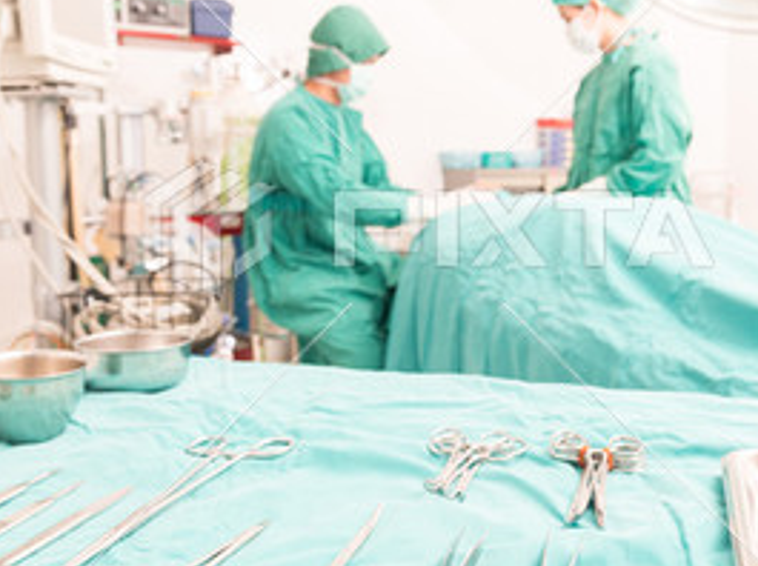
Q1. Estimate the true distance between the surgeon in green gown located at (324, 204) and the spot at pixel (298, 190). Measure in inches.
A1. Approx. 3.4 in

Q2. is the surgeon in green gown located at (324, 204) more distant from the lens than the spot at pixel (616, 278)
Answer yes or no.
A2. Yes

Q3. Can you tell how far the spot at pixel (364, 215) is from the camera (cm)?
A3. Approx. 253.5 cm

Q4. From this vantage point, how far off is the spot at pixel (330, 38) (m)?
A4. Approx. 2.575 m

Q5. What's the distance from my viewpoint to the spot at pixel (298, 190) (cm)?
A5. Approx. 246.6 cm

